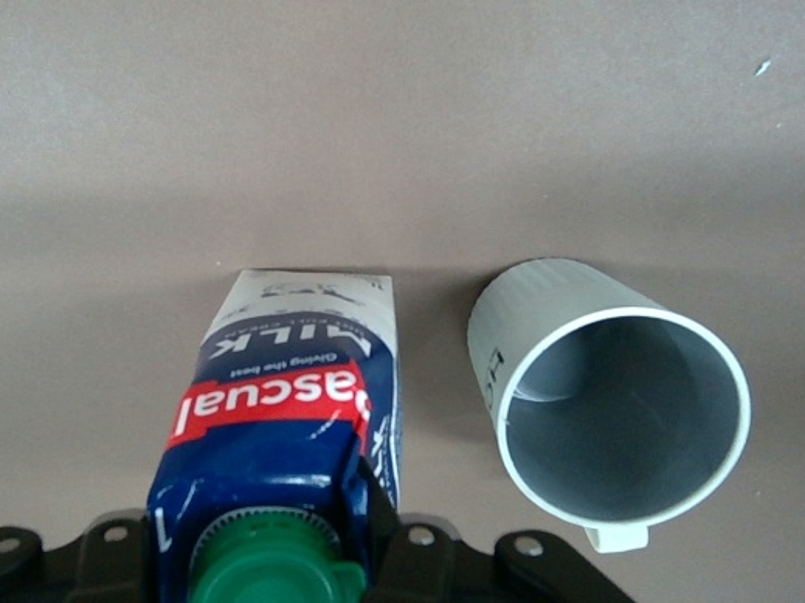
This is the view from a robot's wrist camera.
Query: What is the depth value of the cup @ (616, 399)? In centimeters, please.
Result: Approximately 27.0 centimeters
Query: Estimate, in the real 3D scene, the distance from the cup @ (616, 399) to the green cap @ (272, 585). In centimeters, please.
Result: Approximately 21.2 centimeters
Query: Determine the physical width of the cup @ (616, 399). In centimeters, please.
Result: Approximately 7.9 centimeters
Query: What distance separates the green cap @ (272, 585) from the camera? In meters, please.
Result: Approximately 0.116 meters
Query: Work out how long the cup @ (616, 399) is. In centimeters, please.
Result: Approximately 11.4 centimeters
